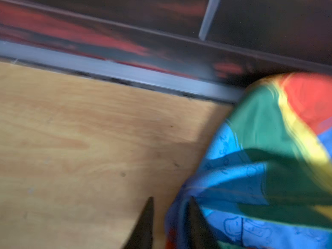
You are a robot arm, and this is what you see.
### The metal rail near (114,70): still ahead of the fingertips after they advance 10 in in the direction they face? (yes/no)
No

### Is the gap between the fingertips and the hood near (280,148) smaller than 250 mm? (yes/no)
Yes

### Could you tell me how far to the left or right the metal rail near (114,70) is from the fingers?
Left: 5.9 cm

